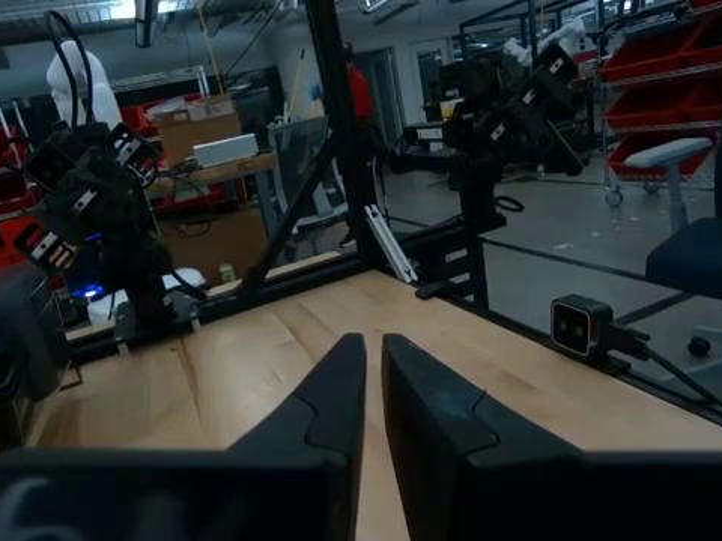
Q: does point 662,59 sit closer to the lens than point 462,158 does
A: No
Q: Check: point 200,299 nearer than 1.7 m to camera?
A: Yes
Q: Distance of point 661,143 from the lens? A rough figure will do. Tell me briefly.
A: Close to 3.4 m.
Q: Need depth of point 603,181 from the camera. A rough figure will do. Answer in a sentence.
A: I'd estimate 4.4 m.
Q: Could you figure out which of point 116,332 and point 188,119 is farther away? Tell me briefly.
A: point 188,119
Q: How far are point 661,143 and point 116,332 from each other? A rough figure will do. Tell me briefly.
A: Somewhere around 3.7 m.
